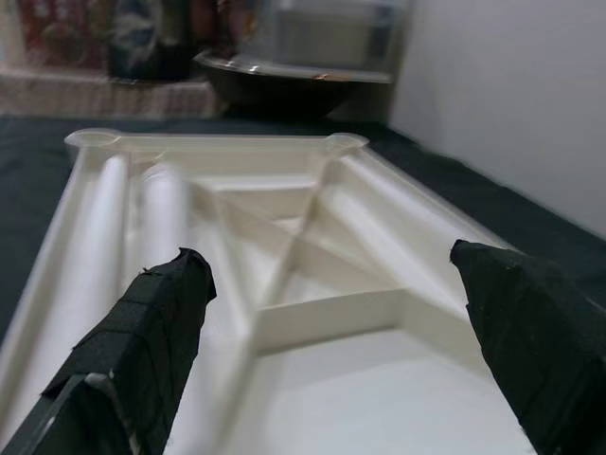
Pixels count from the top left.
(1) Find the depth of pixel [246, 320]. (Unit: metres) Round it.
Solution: Approximately 0.23 metres.
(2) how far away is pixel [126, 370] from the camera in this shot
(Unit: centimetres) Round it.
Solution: 6 centimetres from the camera.
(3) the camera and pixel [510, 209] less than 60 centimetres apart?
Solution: Yes.
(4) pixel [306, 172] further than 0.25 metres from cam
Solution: Yes.
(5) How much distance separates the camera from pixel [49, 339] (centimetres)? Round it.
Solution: About 18 centimetres from the camera.
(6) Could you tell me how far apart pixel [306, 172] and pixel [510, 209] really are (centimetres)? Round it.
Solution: Around 26 centimetres.
